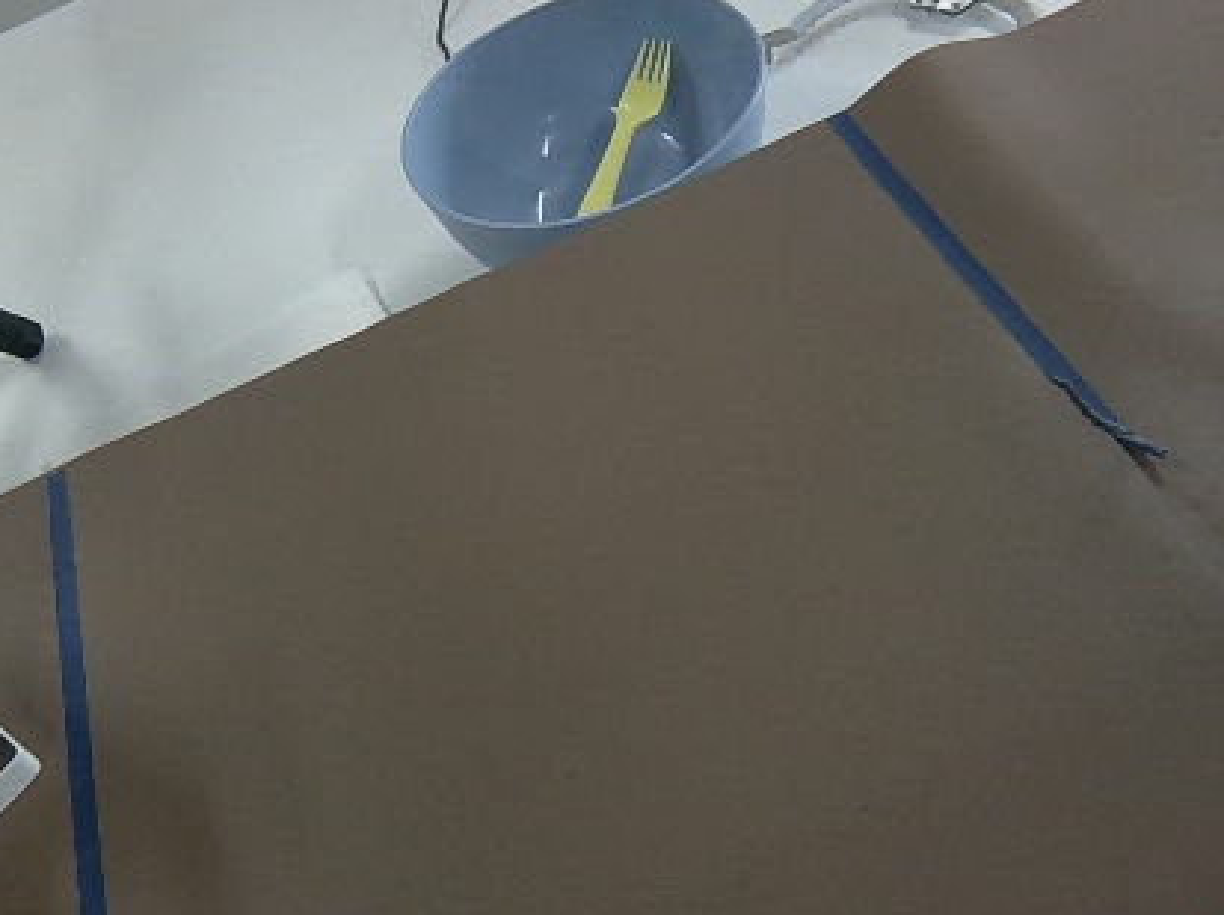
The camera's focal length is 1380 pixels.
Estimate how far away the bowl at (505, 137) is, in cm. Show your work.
Actual span ≈ 19.5 cm
Edges: (412, 186), (750, 29)
Span in pixels = √((750 − 412)² + (186 − 29)²) = 373 px
Depth = focal length × actual span / span in pixels = 1380 × 19.5 / 373 = 72.1 cm
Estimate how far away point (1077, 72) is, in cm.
61.3
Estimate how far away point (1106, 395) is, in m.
0.504
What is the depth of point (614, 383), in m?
0.574
